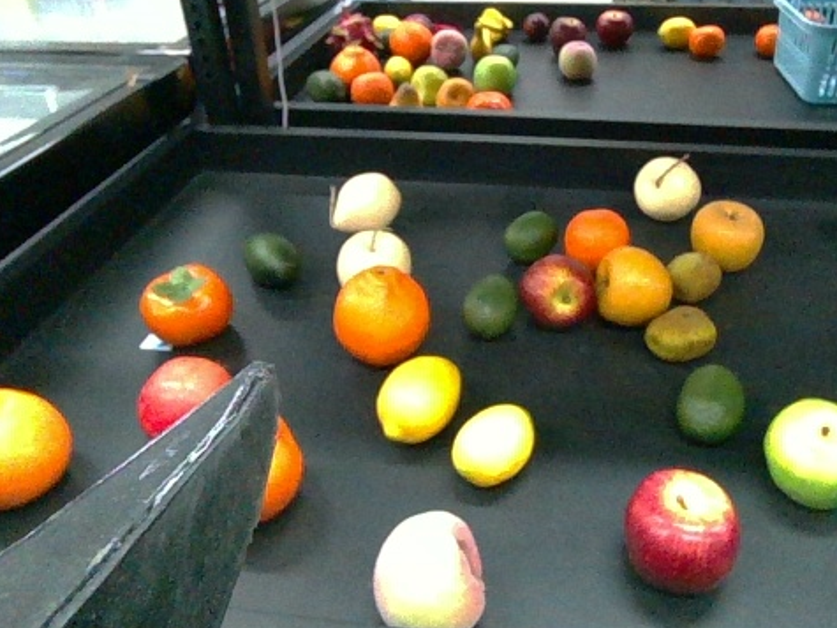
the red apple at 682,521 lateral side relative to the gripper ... Right
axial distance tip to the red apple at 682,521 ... 25.1 centimeters
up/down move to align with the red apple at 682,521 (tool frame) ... Down 35.3 centimeters
